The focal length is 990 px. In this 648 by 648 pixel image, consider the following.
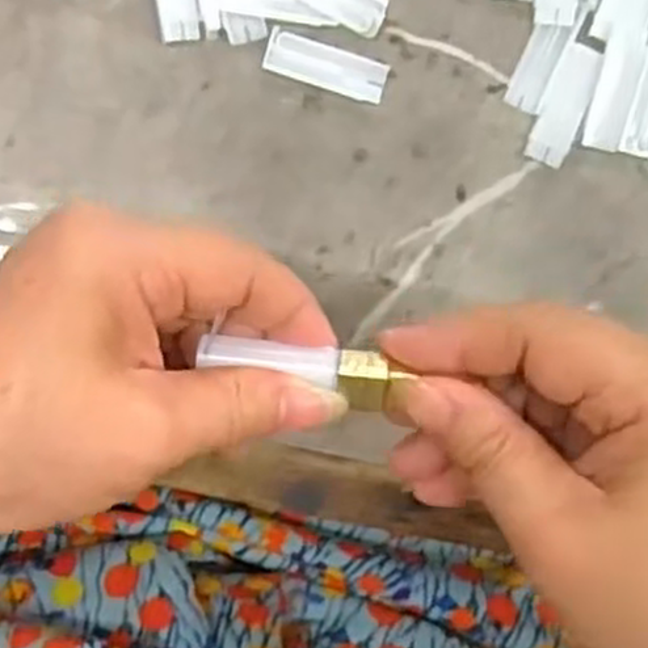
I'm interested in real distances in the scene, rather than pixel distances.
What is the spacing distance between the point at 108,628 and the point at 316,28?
0.761 feet

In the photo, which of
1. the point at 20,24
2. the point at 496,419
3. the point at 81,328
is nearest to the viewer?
the point at 81,328

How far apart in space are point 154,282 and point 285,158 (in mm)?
125

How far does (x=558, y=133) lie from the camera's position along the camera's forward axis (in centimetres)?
34.8

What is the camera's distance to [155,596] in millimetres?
375

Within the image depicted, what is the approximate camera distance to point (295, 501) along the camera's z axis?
323 millimetres

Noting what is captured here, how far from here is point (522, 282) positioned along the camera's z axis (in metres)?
0.351

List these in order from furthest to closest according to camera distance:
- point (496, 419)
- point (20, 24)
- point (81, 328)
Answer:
point (20, 24)
point (496, 419)
point (81, 328)

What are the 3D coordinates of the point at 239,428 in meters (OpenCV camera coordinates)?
(-0.021, 0.026, 0.248)

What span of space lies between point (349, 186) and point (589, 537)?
0.158 m

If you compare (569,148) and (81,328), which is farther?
(569,148)

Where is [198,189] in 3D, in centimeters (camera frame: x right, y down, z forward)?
(-4.3, -4.6, 34.1)

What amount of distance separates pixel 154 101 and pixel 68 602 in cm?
19.3

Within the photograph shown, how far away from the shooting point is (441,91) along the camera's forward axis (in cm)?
34.8

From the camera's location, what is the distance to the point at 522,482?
24.2cm

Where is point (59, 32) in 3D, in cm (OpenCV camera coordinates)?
(-9.0, -10.0, 33.6)

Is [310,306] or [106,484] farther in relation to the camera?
[310,306]

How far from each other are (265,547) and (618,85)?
219 mm

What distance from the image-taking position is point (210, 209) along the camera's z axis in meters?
0.342

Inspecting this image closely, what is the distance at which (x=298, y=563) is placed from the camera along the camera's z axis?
16.02 inches

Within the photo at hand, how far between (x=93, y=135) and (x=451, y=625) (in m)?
0.235

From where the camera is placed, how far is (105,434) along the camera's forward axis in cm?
22.1
